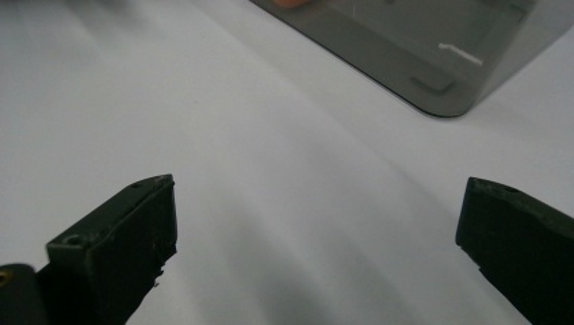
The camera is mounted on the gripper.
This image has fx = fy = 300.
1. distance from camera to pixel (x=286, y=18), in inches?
It's roughly 9.5 inches from the lens.
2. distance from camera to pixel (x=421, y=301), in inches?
It's roughly 4.8 inches from the lens.
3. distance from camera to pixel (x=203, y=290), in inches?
It's roughly 5.1 inches from the lens.
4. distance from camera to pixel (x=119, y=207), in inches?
It's roughly 2.6 inches from the lens.
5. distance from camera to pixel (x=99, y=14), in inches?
It's roughly 10.8 inches from the lens.
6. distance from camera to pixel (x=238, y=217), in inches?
It's roughly 5.8 inches from the lens.
